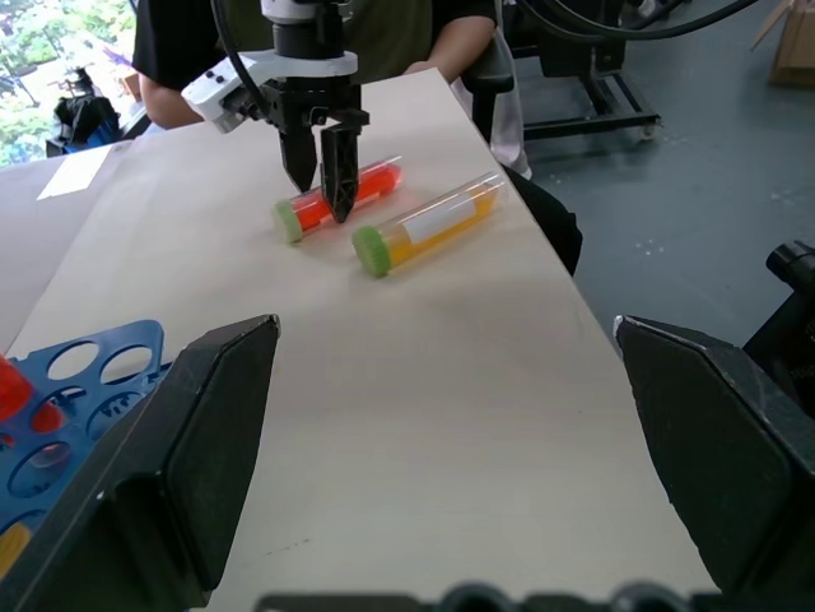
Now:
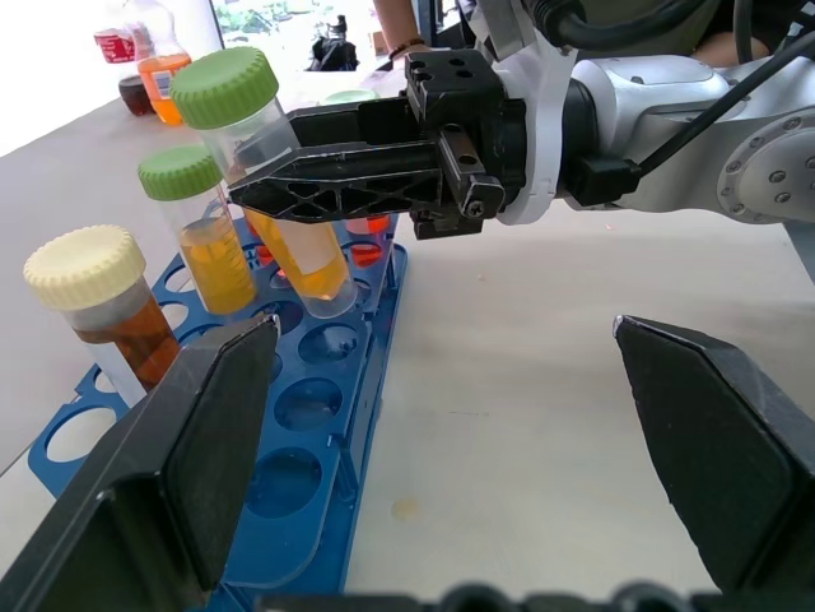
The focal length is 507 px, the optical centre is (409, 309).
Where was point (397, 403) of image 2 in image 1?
hidden
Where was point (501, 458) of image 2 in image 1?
[338, 564]
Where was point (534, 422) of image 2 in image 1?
[363, 508]
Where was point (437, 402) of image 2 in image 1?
[262, 521]
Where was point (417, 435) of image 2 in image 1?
[247, 571]
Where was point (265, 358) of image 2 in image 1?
on the gripper
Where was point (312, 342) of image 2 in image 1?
hidden
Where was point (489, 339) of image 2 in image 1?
[303, 425]
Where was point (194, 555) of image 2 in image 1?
on the gripper
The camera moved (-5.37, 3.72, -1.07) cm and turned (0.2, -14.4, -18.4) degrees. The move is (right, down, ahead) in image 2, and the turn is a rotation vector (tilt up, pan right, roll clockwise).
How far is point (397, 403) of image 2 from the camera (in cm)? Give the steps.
Match in image 1: hidden, so can't triangulate
Depth ≈ 27.0 cm
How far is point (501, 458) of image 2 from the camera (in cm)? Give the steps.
Match in image 1: (338, 564)
Lens distortion: small
Corrected for the turn = (338, 564) rotated by (-0.2, 14.4, 18.4) degrees = (388, 546)
Parallax in x = 388 - 501 = -113 px
Pixels from centre = 388 - 409 = -21 px
Depth = (focal length · move right - pixels from centre · move ahead) / parallax = (507 · (-5.37) - (-21) · (-1.07)) / (-113) = (-2722.59 - 22.47) / (-113) = -2745.06 / (-113) = 24.3 cm
